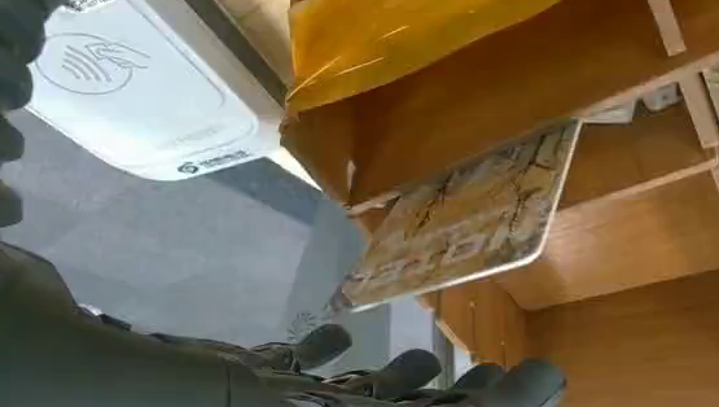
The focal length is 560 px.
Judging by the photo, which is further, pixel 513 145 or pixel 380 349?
pixel 380 349

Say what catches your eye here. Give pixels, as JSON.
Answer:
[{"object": "card", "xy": [467, 215]}]

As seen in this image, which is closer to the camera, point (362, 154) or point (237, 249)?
point (362, 154)

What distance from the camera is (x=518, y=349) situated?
23.6cm

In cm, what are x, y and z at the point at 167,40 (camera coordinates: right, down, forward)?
(-6.3, -5.4, 19.4)

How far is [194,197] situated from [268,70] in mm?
1632

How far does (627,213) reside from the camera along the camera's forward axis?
200 millimetres

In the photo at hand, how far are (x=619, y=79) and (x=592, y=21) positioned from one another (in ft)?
0.076

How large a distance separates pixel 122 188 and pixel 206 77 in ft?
5.524

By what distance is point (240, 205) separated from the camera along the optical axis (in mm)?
1821

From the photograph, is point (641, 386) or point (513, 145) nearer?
point (513, 145)

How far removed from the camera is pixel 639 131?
147 millimetres

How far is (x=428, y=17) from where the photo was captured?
14.5cm

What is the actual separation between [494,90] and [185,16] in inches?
4.23

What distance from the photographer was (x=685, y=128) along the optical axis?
5.43 inches

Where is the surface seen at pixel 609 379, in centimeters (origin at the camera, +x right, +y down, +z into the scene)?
(10.0, 7.0, 21.3)

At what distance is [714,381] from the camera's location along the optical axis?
18.8 centimetres

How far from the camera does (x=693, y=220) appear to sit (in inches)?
7.66
